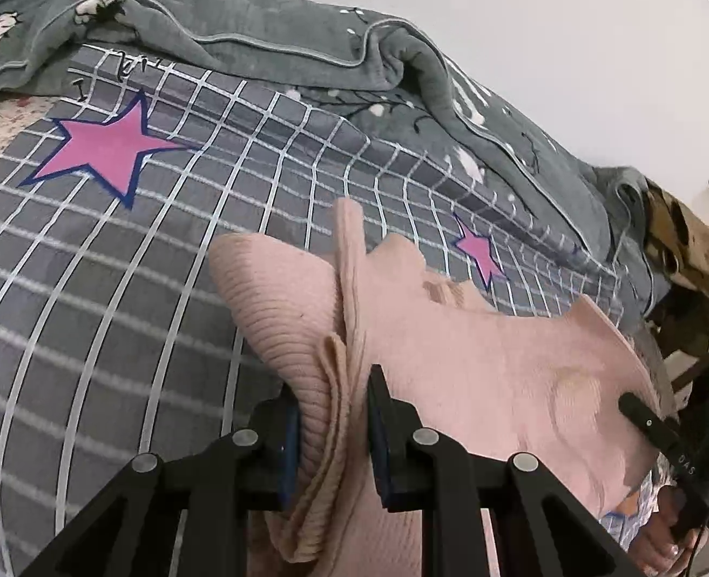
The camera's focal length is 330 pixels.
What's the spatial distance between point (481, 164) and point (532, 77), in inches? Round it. 19
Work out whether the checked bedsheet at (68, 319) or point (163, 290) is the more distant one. point (163, 290)
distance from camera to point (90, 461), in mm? 110
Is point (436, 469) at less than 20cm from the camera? Yes
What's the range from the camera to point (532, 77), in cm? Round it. 64
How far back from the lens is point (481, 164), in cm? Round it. 47
